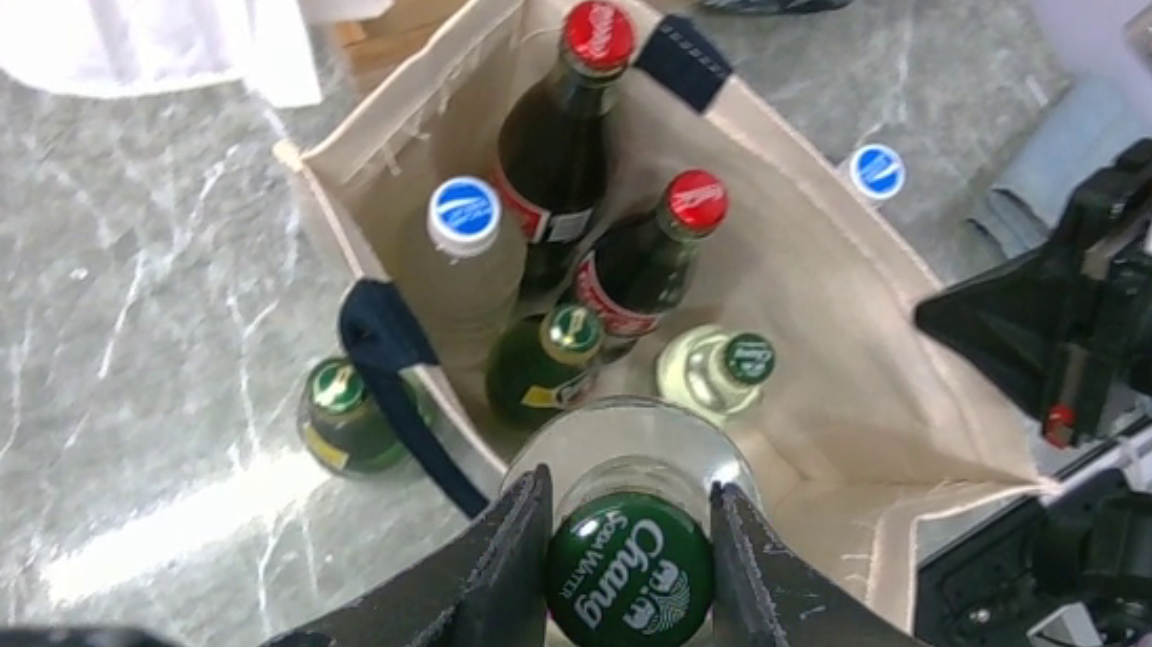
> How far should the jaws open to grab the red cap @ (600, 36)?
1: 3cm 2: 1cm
1: 3cm
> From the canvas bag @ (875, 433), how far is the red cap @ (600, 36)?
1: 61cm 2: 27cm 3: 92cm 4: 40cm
2: 27cm
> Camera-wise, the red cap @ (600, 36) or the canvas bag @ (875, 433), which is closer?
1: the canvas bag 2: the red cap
2: the red cap
